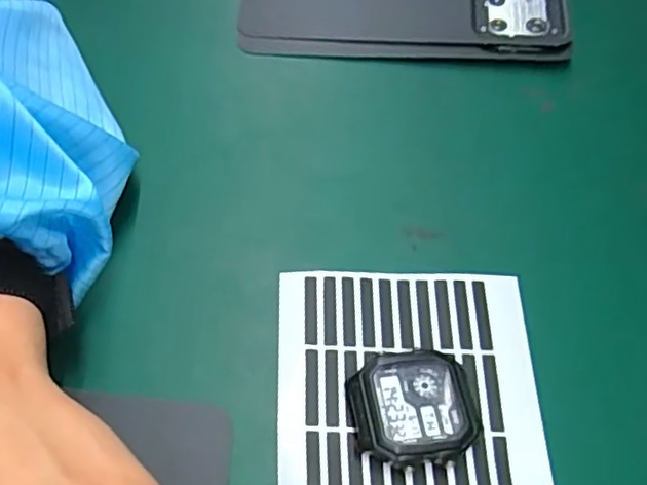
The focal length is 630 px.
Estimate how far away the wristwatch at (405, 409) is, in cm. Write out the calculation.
Opposite edges: (347, 411), (478, 411)
Actual size ≈ 4.7 cm
Size in pixels = 478 − 347 = 131 px
Distance = focal length × actual size / size in pixels = 630 × 4.7 / 131 = 22.6 cm
